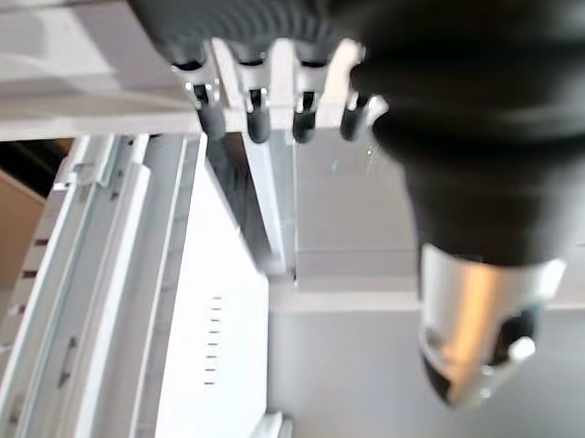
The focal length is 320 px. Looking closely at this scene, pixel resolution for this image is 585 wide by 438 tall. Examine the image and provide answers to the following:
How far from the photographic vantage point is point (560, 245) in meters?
0.06

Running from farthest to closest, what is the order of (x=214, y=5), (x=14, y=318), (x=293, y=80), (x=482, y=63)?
(x=14, y=318) > (x=293, y=80) > (x=214, y=5) > (x=482, y=63)

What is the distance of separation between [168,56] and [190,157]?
0.27 metres

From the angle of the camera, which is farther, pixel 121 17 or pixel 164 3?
pixel 121 17

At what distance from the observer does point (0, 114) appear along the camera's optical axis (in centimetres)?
20.6

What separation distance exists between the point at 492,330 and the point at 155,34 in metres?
0.12

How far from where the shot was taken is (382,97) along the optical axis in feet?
0.21

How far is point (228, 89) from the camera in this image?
0.21 meters

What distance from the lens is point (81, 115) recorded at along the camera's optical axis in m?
0.21

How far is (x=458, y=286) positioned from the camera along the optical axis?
3.06 inches

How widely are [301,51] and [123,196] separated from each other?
26.2 cm

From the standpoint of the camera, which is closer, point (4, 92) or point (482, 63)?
point (482, 63)

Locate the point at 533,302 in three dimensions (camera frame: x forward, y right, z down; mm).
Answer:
(74, 57, 20)

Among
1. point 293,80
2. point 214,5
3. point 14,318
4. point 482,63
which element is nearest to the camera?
point 482,63

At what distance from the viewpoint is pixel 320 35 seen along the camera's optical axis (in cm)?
7.2

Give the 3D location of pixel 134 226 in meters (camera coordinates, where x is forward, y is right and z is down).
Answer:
(0.306, -0.152, 0.008)

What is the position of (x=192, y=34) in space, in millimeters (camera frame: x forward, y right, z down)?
(83, -26, -47)

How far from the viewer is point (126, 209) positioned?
30.3cm

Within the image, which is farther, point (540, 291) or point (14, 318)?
point (14, 318)

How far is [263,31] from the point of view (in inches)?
3.00

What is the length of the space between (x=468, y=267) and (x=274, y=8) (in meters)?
0.07
